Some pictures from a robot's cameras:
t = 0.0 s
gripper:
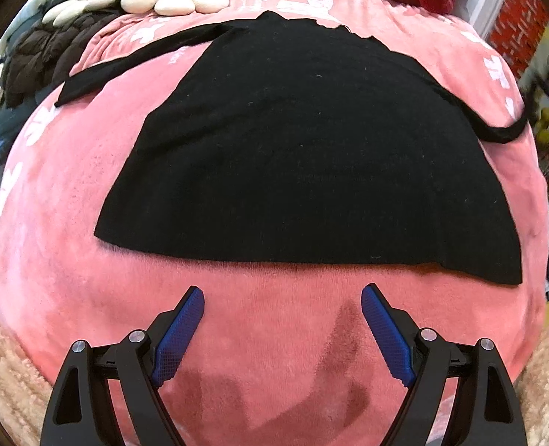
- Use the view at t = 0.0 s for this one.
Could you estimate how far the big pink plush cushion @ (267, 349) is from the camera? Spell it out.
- eleven centimetres
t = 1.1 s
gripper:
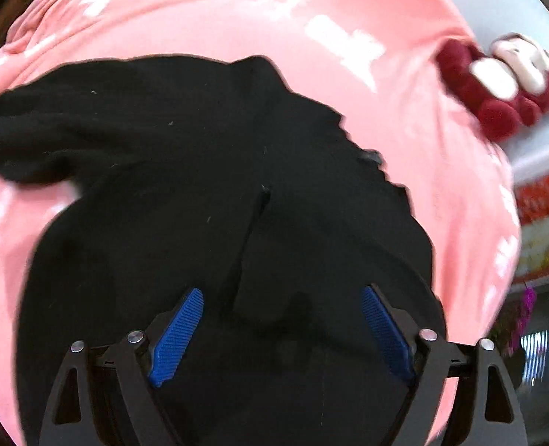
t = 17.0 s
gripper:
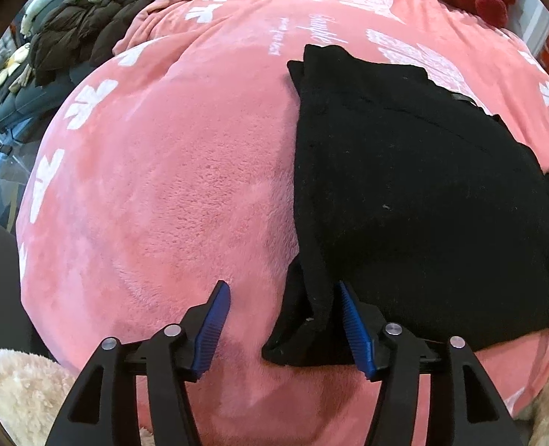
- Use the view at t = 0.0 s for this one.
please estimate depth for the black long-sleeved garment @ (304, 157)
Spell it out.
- fourteen centimetres
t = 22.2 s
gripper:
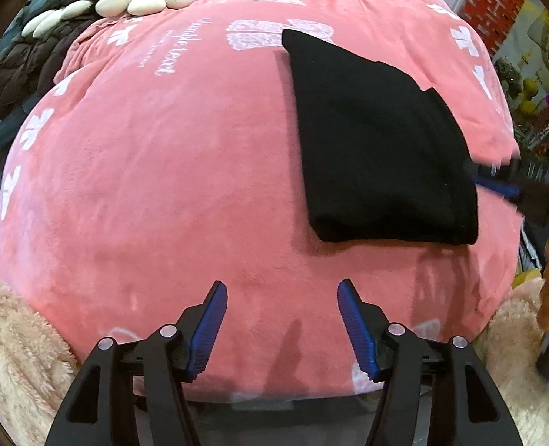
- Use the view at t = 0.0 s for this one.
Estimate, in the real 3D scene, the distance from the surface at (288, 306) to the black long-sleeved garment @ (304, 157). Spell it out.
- nine centimetres
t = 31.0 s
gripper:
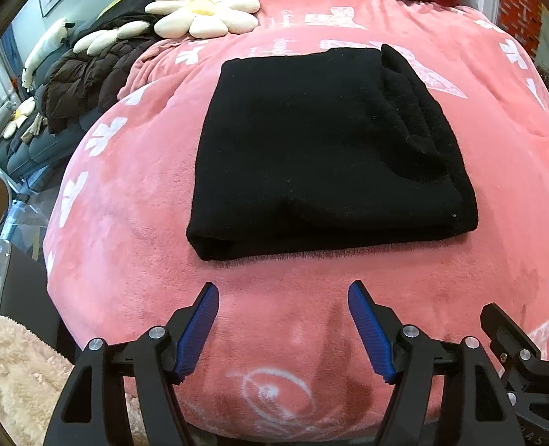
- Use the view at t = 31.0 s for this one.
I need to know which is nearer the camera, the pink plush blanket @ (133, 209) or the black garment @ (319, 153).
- the black garment
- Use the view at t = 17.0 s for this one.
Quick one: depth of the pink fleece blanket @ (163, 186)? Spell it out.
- fifteen centimetres
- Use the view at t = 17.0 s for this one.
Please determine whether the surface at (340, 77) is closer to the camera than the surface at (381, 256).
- no
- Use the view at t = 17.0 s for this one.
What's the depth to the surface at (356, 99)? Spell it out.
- sixteen centimetres
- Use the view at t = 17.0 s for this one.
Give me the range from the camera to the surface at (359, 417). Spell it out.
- ten centimetres
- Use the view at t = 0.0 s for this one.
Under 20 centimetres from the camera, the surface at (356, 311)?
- yes
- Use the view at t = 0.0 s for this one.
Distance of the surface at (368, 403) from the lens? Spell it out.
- ten centimetres
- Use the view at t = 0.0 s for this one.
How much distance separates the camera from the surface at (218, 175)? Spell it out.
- thirteen centimetres
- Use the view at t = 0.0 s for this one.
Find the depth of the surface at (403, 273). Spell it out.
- thirteen centimetres
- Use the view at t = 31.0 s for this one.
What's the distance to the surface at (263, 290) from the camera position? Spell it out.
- fourteen centimetres
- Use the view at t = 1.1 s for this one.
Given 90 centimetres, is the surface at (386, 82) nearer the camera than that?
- yes
